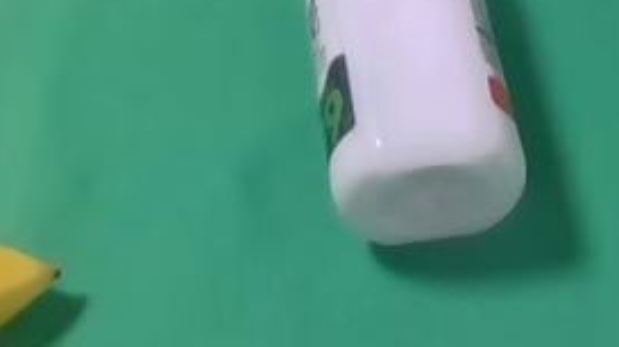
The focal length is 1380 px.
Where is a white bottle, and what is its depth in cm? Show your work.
Pixel: (422, 144)
Opposite edges: (313, 41), (486, 12)
Size in pixels = √((486 - 313)² + (41 - 12)²) = 175 px
Physical size ≈ 5.3 cm
Distance = focal length × physical size / size in pixels = 1380 × 5.3 / 175 = 41.8 cm
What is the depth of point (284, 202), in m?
0.428
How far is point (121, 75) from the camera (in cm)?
46.6
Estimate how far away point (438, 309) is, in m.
0.400
